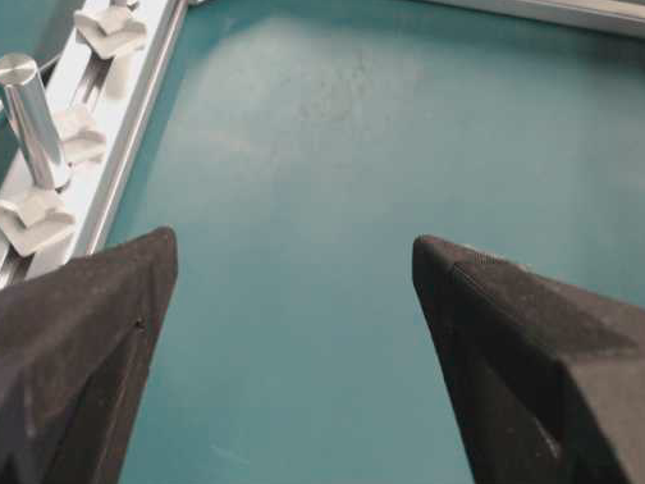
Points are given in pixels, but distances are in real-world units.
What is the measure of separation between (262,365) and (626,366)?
0.584 ft

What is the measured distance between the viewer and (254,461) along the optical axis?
24.6cm

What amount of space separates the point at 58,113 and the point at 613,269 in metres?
0.197

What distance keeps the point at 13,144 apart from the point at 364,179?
0.423ft

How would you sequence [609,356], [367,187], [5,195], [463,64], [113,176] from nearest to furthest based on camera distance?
[609,356] → [5,195] → [113,176] → [367,187] → [463,64]

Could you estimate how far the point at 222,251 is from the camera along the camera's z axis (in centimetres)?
27.9

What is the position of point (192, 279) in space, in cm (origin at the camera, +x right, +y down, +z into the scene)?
(-4.4, 1.3, 27.3)

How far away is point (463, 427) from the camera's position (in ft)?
0.443

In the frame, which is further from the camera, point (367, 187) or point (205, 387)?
point (367, 187)

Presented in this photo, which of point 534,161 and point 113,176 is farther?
point 534,161

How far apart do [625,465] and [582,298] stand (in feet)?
0.135

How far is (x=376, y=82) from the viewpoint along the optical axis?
0.323 metres

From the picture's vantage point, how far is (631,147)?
0.319 meters

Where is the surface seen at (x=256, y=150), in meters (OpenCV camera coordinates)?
(-0.024, -0.034, 0.301)

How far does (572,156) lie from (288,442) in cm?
15.5

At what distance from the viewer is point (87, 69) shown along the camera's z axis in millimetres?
274

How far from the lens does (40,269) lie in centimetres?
23.5

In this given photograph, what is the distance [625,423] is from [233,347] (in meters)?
0.185

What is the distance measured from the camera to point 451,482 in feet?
0.817

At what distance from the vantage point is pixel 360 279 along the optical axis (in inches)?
11.00

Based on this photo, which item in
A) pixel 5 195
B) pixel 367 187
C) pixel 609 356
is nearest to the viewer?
pixel 609 356

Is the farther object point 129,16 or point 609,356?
point 129,16

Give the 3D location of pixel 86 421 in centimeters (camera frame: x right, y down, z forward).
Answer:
(-3.5, 2.7, 12.0)
